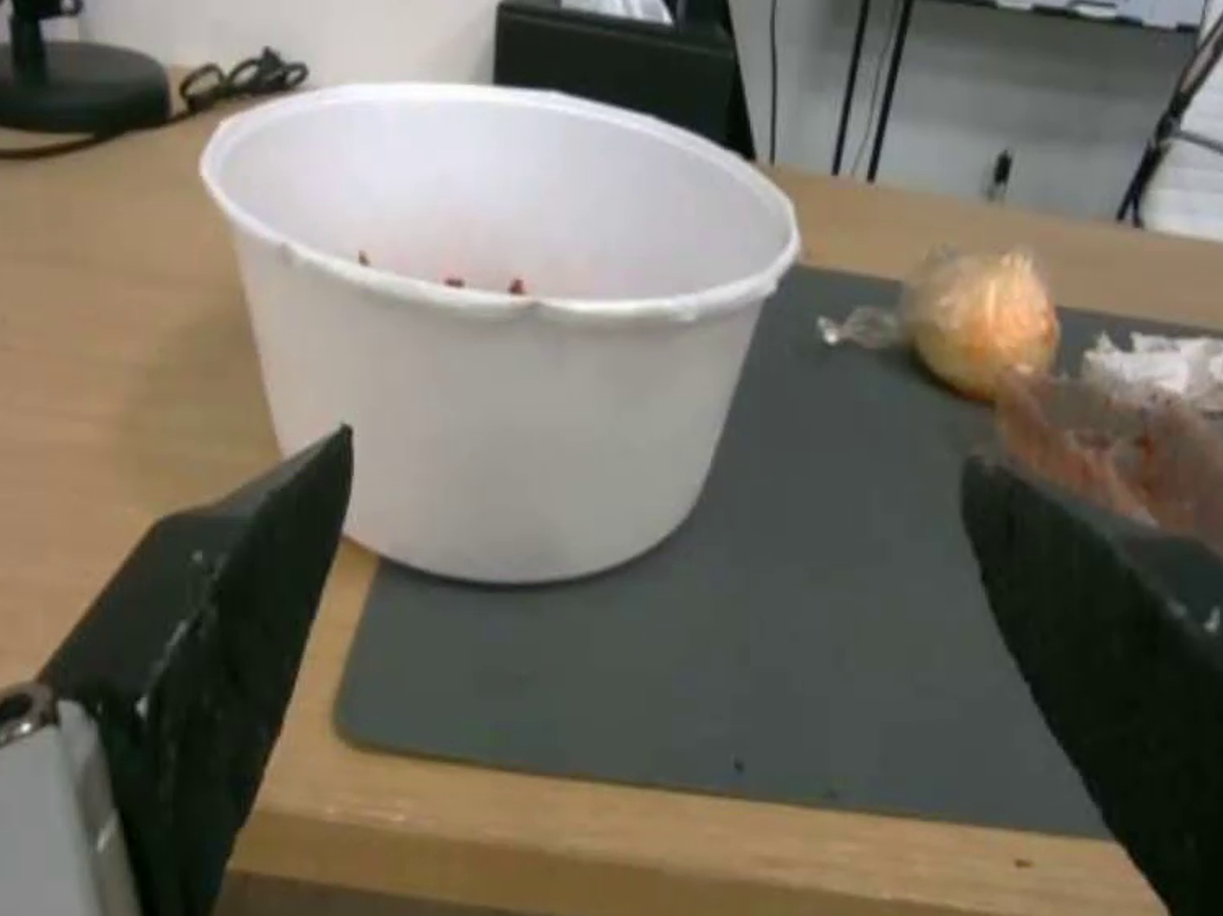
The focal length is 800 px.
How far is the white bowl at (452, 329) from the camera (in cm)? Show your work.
Actual size ≈ 17.5 cm
Endpoints: (250, 309), (742, 360)
Size in pixels = √((742 - 250)² + (360 - 309)²) = 495 px
Distance = focal length · actual size / size in pixels = 800 · 17.5 / 495 = 28.3 cm
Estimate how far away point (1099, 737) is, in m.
0.09
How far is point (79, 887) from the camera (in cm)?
6.2
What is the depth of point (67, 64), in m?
0.64
